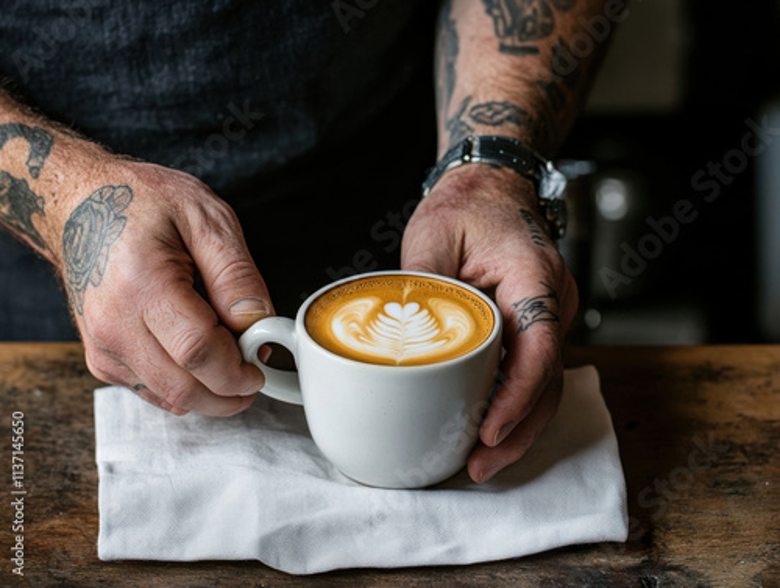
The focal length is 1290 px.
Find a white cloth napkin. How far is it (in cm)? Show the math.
Pixel: (334, 512)
Edges: (100, 488), (624, 498)
Span in the image = sqrt((624 - 100)**2 + (498 - 488)**2) = 524 px
Physical span ~ 24.0 cm
Depth = focal length * physical span / span in the image = 1290 * 24.0 / 524 = 59.1 cm
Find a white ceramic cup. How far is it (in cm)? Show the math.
Pixel: (382, 400)
Edges: (245, 359), (476, 428)
Span in the image = sqrt((476 - 245)**2 + (428 - 359)**2) = 241 px
Physical span ~ 10.5 cm
Depth = focal length * physical span / span in the image = 1290 * 10.5 / 241 = 56.2 cm
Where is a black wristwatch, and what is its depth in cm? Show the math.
Pixel: (515, 162)
Edges: (453, 147), (565, 201)
Span in the image = sqrt((565 - 453)**2 + (201 - 147)**2) = 124 px
Physical span ~ 7.0 cm
Depth = focal length * physical span / span in the image = 1290 * 7.0 / 124 = 72.8 cm
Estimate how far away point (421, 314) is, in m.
0.59
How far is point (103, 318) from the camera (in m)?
0.60
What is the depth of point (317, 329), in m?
0.58
